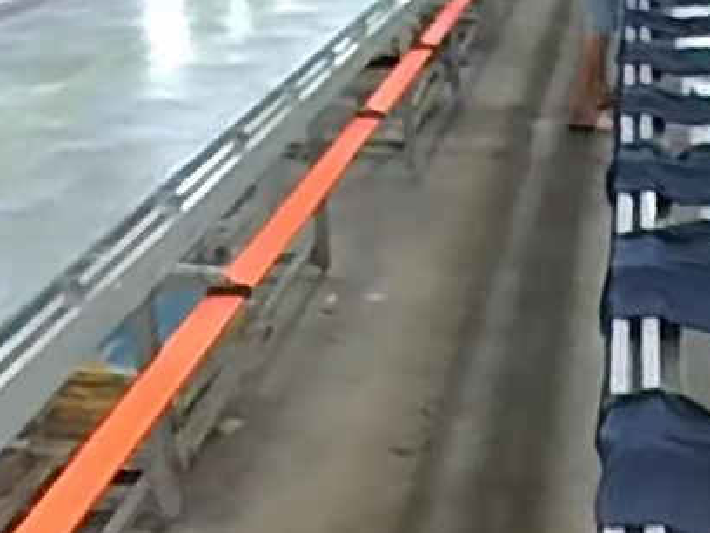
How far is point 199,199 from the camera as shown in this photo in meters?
2.25

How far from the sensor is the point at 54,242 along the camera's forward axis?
2321mm

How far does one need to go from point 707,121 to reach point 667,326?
1097 mm

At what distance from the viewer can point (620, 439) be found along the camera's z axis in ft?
4.04

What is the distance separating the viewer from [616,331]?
1.54 meters

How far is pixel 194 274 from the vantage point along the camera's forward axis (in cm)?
259.3

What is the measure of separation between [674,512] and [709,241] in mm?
731

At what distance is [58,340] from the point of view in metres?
1.71

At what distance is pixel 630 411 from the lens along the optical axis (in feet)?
4.27

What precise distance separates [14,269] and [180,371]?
0.35 m

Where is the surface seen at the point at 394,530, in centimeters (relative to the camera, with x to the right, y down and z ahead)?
(7.9, 53.7, 276.7)

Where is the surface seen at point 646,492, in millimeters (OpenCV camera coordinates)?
(254, 197, 1167)

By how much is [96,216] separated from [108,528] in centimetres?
63.2

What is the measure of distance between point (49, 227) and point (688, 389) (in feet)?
4.27

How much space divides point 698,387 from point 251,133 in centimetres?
138.4

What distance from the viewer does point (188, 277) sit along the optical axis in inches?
102.26

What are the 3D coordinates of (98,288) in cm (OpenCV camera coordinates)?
(-33.5, 3.0, 184.9)

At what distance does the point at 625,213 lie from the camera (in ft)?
6.46
